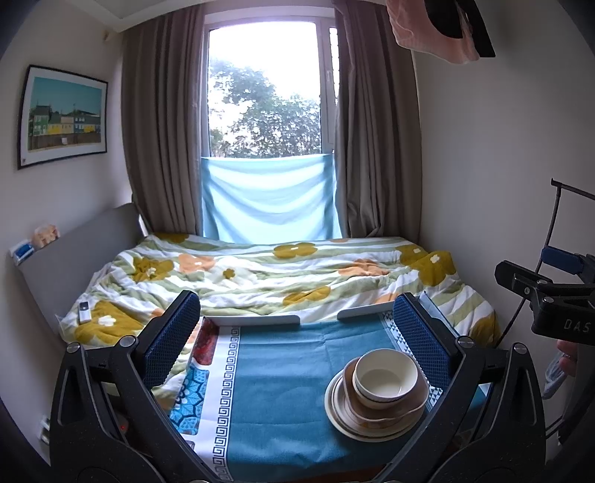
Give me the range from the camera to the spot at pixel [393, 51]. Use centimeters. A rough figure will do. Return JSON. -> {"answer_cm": 124}
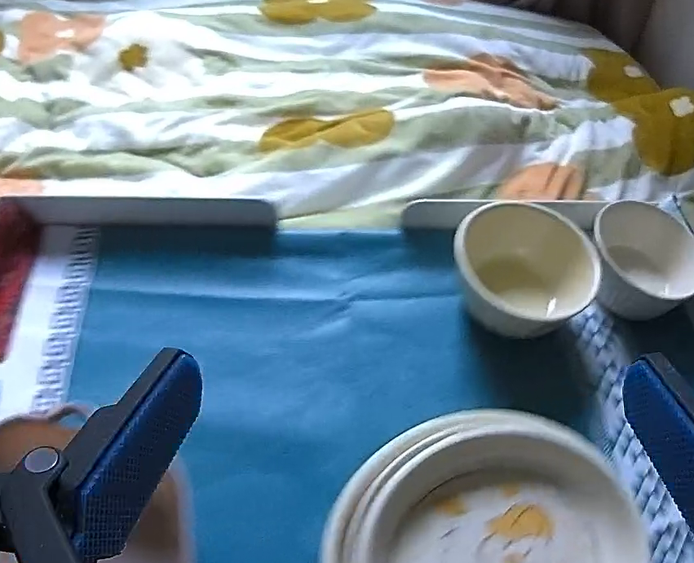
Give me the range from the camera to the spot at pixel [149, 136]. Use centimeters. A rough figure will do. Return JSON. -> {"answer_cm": 76}
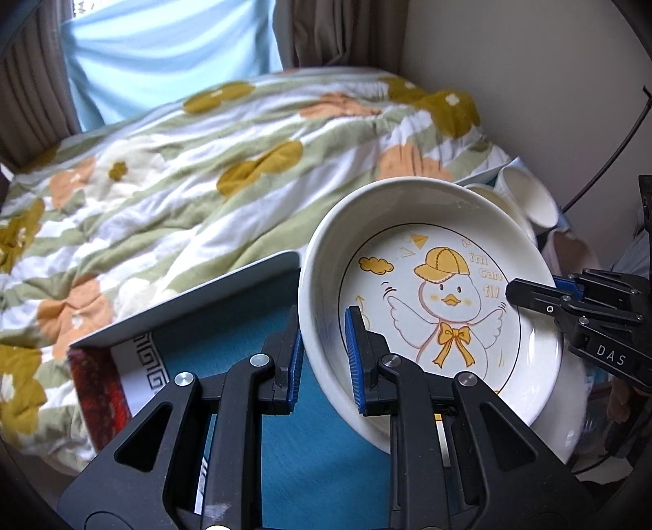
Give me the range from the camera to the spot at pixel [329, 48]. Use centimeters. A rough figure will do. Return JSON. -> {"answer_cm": 93}
